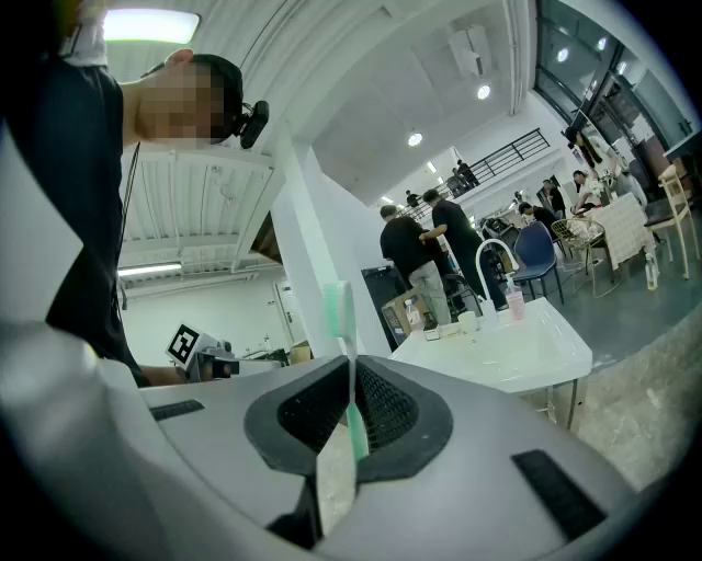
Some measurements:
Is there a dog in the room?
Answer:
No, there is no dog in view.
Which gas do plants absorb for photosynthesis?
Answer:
Carbon dioxide
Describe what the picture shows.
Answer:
A gripper holds a green and white toothbrush in a bright, white-walled room with a white sink, chairs and several people in the background.
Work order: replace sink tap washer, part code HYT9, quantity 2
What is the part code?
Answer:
HYT9
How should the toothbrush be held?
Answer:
Grip it gently by the handle and keep the bristles from touching other surfaces.
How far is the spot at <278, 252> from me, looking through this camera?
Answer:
319 centimeters
